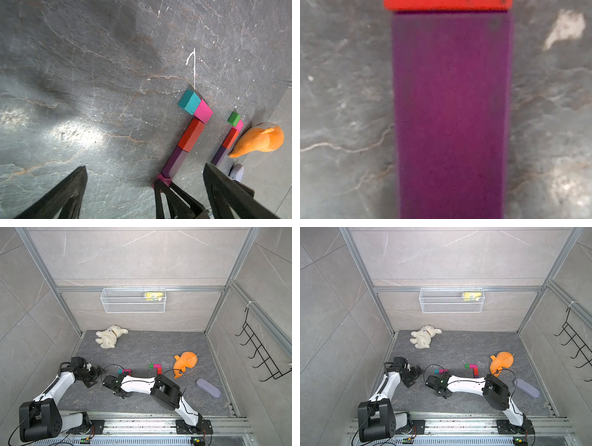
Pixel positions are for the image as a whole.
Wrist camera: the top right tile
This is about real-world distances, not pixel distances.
**How far from point (371, 36) is point (300, 42)? Roughly is fine.**
The distance is about 2 cm.

**Work out how far point (477, 194) is from point (512, 132). Roughly is fine.**
They're about 2 cm apart.

**Estimate the true distance between point (536, 149) and point (364, 129). Roughly is fine.**
Somewhere around 5 cm.

**For this image, determine the depth of point (371, 36). Roughly is fine.**
8 cm, roughly.

